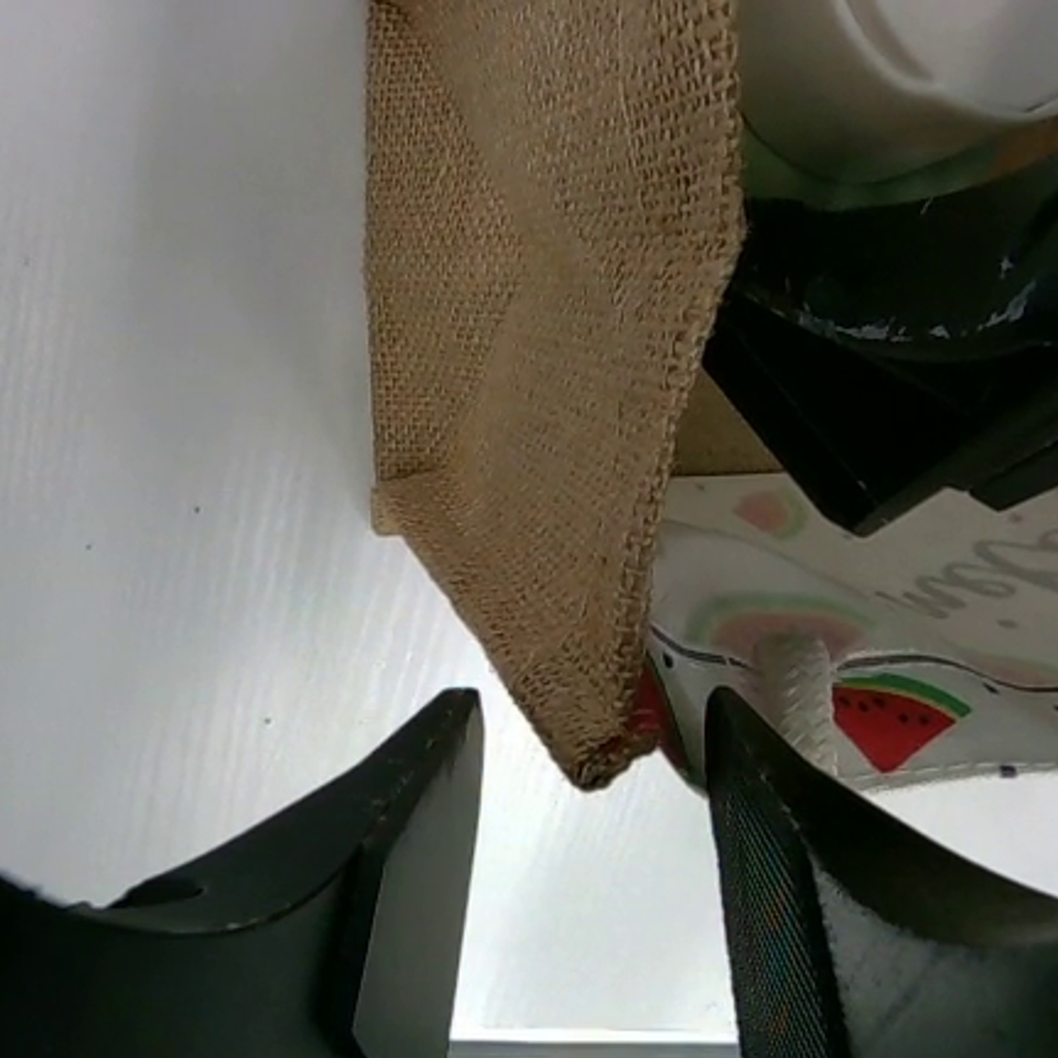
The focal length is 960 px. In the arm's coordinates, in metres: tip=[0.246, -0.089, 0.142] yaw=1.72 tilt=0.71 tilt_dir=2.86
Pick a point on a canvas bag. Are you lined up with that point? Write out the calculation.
Canvas bag: at (553, 170)
Going straight down, the gripper lands at: (585, 714)
Offset right in the image ≈ 0.002 m
Offset up in the image ≈ 0.084 m
Image right, in the arm's axes = (cos(yaw), sin(yaw)) = (cos(1.72), sin(1.72)) = (-0.149, 0.989)
Image up, in the arm's axes = (-sin(yaw), cos(yaw)) = (-0.989, -0.149)
Move = offset right × image right + offset up × image up = 0.002 × (-0.149, 0.989) + 0.084 × (-0.989, -0.149) = (-0.083, -0.011) m
Goal = tip + move = (0.246, -0.089) + (-0.083, -0.011) = (0.163, -0.100) m
Distance to move = √((-0.083)² + (-0.011)²) = 0.084 m
Lined up (within 0.02 m)? 0.084 ≥ 0.02, so no
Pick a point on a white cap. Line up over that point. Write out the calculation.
White cap: at (857, 87)
Going straight down, the gripper lands at: (585, 714)
Offset right in the image ≈ 0.029 m
Offset up in the image ≈ 0.087 m
Image right, in the arm's axes = (cos(yaw), sin(yaw)) = (cos(1.72), sin(1.72)) = (-0.149, 0.989)
Image up, in the arm's axes = (-sin(yaw), cos(yaw)) = (-0.989, -0.149)
Move = offset right × image right + offset up × image up = 0.029 × (-0.149, 0.989) + 0.087 × (-0.989, -0.149) = (-0.090, 0.016) m
Goal = tip + move = (0.246, -0.089) + (-0.090, 0.016) = (0.156, -0.073) m
Distance to move = √((-0.090)² + 0.016²) = 0.091 m
Lined up already (within 0.02 m)? 0.091 ≥ 0.02, so no
